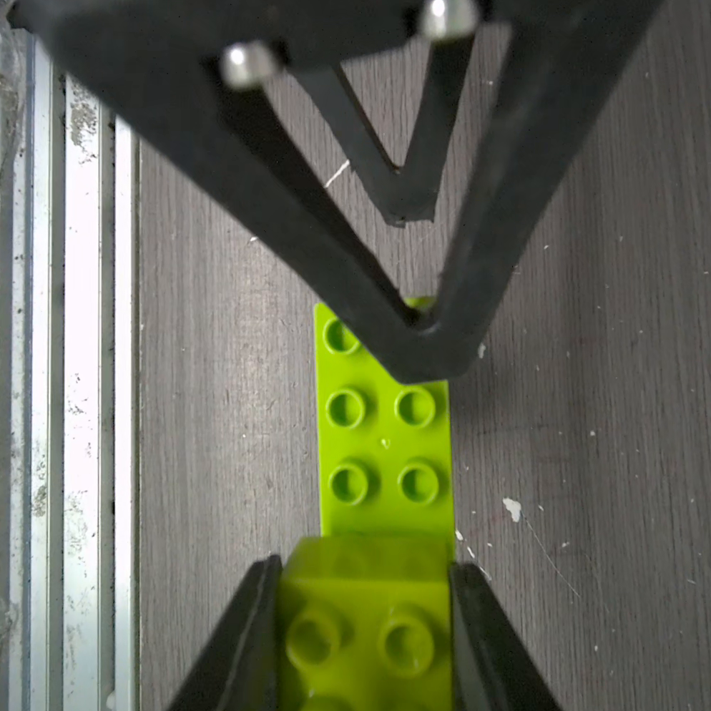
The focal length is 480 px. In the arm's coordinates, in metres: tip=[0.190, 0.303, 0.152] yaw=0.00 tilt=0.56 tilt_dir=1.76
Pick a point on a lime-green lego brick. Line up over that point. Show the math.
Lime-green lego brick: pixel (363, 607)
Going straight down, the gripper lands at: (379, 587)
Error right in the image ≈ -0.001 m
Error up in the image ≈ 0.002 m
Image right, in the arm's axes = (cos(yaw), sin(yaw)) = (cos(0.00), sin(0.00)) = (1.000, 0.000)
Image up, in the arm's axes = (-sin(yaw), cos(yaw)) = (0.000, 1.000)
Move = error right · image right + error up · image up = -0.001 · (1.000, 0.000) + 0.002 · (0.000, 1.000) = (-0.001, 0.002) m
Goal = tip + move = (0.190, 0.303) + (-0.001, 0.002) = (0.189, 0.305) m
Length of the move = √((-0.001)² + 0.002²) = 0.002 m
Lined up already (within 0.02 m)? 0.002 < 0.02, so yes
